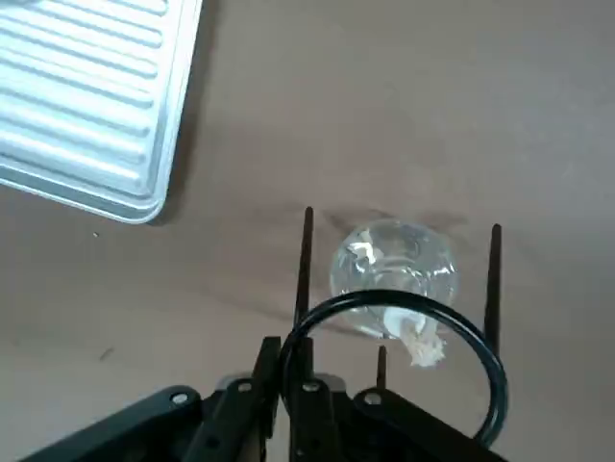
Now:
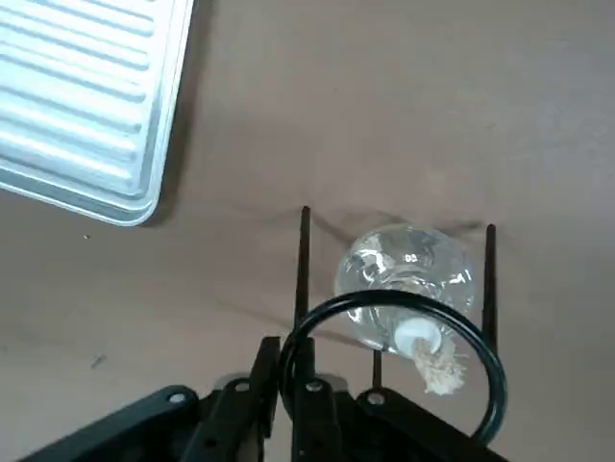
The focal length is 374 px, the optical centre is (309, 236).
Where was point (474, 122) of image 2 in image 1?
[458, 127]
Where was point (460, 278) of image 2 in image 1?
[445, 269]
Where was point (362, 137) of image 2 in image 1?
[356, 140]
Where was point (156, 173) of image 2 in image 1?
[163, 174]
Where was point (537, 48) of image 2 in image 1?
[514, 59]
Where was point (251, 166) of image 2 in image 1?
[252, 167]
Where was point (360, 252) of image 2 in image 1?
[353, 245]
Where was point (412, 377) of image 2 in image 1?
[404, 365]
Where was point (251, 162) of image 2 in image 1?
[252, 163]
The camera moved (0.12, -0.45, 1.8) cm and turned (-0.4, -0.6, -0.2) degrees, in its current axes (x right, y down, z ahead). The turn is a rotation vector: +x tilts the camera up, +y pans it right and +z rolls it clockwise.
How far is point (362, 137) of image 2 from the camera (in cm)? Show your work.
In image 1: (356, 140)
Lens distortion: small
Without the rotation = (356, 140) rotated by (0.4, 0.6, 0.2) degrees = (360, 137)
Disparity in x = 360 - 362 = -2 px, too small to triangulate
Depth by eye ≈ 23.3 cm
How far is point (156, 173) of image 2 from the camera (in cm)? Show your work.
In image 1: (163, 174)
Lens distortion: small
Without the rotation = (163, 174) rotated by (0.4, 0.6, 0.2) degrees = (168, 171)
Disparity in x = 168 - 156 = 12 px
Pixels from centre = 168 - 309 = -141 px
Depth = (focal length * move right - pixels from centre * move ahead) / disparity = (374 * 0.12 - (-141) * 1.8) / 12 = (44.88 - (-253.8)) / 12 = 298.68 / 12 = 24.9 cm
